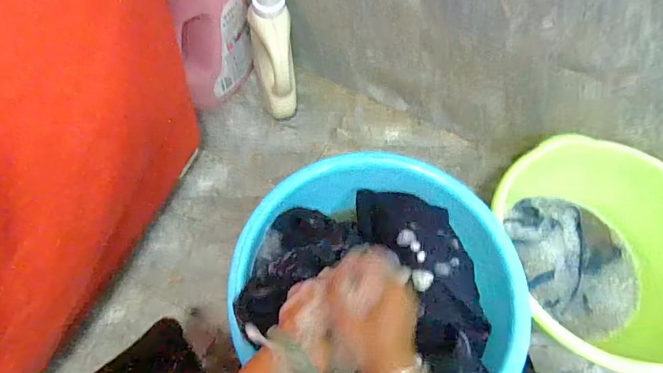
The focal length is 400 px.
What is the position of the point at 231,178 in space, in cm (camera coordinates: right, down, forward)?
(-21.8, -1.8, 85.2)

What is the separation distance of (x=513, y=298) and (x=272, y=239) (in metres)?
0.312

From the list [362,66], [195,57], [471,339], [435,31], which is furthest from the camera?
[362,66]

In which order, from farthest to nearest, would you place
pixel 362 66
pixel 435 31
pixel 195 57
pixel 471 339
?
pixel 362 66
pixel 195 57
pixel 435 31
pixel 471 339

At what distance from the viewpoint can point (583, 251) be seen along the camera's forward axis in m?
0.811

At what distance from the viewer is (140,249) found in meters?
0.778

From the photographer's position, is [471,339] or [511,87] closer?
[471,339]

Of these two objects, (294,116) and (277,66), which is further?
(294,116)

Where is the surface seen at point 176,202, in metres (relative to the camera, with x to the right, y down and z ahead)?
(-0.323, 0.033, 0.819)

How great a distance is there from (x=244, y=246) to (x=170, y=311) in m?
0.316

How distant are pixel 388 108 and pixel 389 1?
268 mm

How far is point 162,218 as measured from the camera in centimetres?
80.9

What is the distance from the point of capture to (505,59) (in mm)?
686

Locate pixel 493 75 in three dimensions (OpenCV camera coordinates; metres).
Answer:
(0.280, -0.195, 0.723)

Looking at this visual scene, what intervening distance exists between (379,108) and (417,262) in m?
0.481

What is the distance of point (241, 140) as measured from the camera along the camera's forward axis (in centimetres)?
89.3

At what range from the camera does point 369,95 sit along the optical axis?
0.923 meters

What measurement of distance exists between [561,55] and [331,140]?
464 millimetres

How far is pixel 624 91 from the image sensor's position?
649 mm

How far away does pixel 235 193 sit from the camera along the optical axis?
2.774ft

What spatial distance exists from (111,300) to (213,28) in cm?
54.9

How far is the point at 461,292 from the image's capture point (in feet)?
1.698
